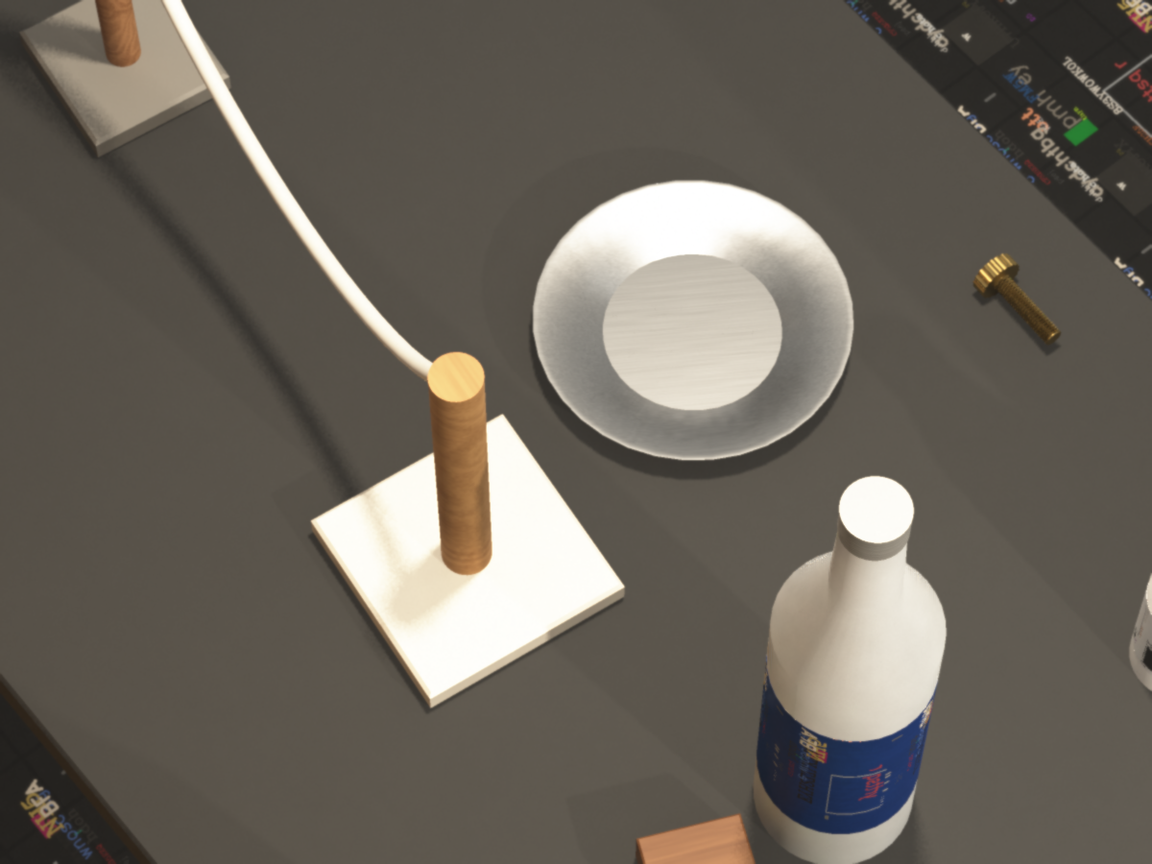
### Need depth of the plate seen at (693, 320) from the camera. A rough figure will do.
approximately 1.9 metres

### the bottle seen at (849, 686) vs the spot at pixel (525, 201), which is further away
the spot at pixel (525, 201)

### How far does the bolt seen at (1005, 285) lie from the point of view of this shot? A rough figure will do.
approximately 1.9 metres

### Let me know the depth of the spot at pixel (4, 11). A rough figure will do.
approximately 2.0 metres

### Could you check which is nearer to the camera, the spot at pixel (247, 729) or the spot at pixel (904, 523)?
the spot at pixel (904, 523)

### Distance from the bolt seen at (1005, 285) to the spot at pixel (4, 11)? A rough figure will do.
approximately 0.5 metres

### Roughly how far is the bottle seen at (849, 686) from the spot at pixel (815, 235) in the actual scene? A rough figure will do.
approximately 0.4 metres

